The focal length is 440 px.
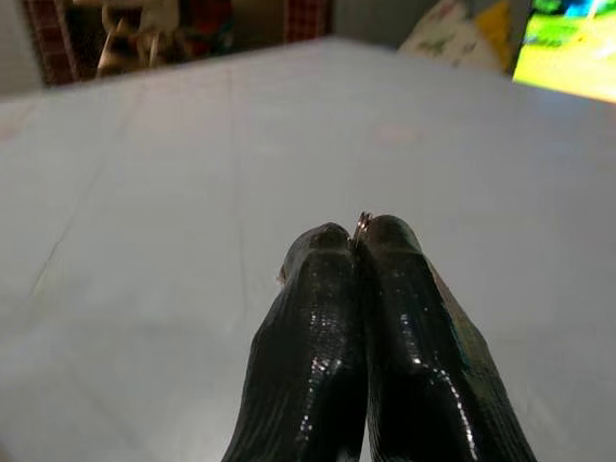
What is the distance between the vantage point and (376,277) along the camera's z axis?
71mm

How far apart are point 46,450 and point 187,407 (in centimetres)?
4.6

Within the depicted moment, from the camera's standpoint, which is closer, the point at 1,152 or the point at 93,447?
the point at 93,447

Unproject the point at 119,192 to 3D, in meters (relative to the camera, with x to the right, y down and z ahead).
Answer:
(-0.137, -0.028, 0.322)

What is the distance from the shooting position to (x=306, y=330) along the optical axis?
62 mm

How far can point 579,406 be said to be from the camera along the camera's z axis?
0.171m

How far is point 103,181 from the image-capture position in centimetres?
33.9

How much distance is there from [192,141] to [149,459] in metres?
0.320

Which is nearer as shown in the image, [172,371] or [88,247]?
[172,371]

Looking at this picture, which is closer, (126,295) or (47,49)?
(126,295)

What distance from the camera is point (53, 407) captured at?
16.7cm

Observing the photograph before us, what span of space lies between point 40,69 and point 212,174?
2.344 ft

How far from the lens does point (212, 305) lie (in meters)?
0.217

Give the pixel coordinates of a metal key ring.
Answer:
[362,219]

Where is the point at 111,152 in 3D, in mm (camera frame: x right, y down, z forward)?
(-174, -70, 392)

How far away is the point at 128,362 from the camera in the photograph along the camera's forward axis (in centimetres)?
18.6

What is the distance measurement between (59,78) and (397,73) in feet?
2.168

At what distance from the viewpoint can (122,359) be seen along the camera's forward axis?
0.187m
